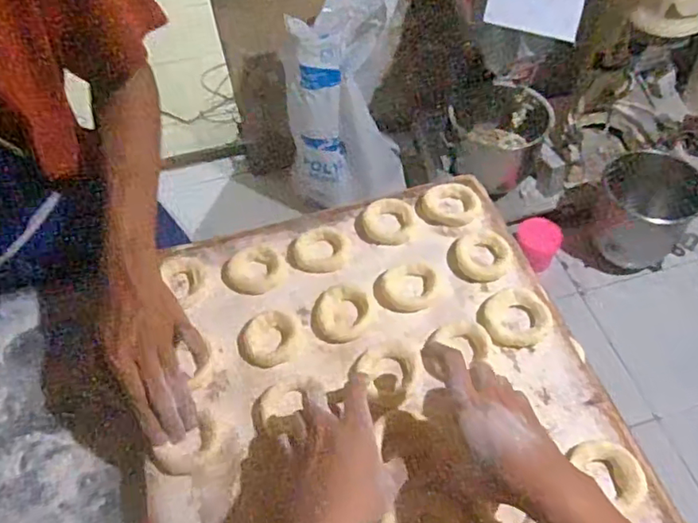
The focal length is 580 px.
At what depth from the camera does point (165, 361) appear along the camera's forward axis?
1.761ft

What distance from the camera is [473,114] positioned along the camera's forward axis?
177.2cm

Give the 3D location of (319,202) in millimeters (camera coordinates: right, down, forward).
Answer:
(-91, -181, 1769)

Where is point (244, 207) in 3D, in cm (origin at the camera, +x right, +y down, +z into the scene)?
(-39.0, -20.3, 215.9)

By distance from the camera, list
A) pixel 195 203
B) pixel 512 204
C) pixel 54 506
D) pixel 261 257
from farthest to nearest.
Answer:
pixel 195 203 → pixel 512 204 → pixel 261 257 → pixel 54 506

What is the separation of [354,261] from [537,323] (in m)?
0.199

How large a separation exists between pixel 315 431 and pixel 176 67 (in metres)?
1.984

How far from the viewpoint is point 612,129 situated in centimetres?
173.5

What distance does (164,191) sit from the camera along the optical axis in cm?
204.6

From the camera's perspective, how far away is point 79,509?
0.537m

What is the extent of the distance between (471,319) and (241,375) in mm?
236

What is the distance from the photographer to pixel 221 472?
0.513 meters

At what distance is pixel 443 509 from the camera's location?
480mm

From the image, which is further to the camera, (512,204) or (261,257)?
(512,204)

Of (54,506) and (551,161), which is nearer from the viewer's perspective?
(54,506)

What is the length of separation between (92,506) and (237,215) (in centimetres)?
167.2

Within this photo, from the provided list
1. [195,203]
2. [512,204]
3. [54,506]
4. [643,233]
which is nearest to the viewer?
[54,506]

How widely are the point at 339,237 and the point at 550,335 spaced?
24.6cm

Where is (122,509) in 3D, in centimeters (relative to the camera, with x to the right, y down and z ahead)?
(-20.8, 22.8, 53.3)

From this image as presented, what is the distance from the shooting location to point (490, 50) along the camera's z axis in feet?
5.418

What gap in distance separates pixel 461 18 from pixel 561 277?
809mm

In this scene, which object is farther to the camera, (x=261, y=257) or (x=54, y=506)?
(x=261, y=257)

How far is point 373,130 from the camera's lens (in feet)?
5.853
